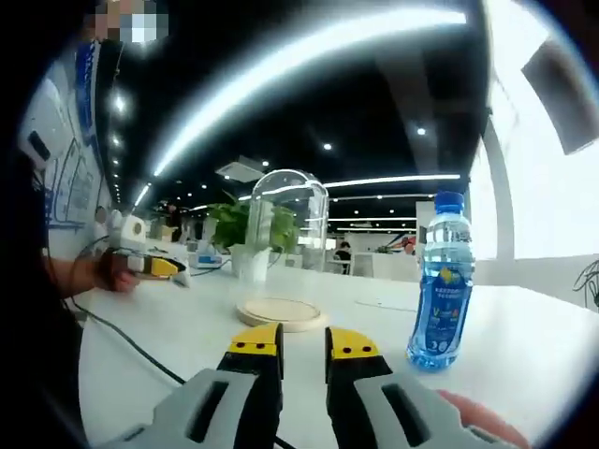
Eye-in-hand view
1. Pick the nearer of point (235, 138) and point (432, 89).
a. point (235, 138)
b. point (432, 89)
b.
2. How far does the camera sit from point (455, 105)?
a. 1.08 metres
b. 1.70 metres
b.
3. delta depth point (186, 182) vs point (177, 109)?
a. 2.59 metres
b. 1.48 metres
a.
4. Say the depth of point (275, 215).
a. 0.21 metres
b. 0.52 metres
c. 0.13 metres
d. 0.33 metres
d.
5. From this vantage point, how far off is point (349, 184)?
a. 2.92 metres
b. 4.39 metres
b.
6. How far is point (177, 109) from point (235, 138)?
a. 2.25 metres
b. 1.26 metres
b.
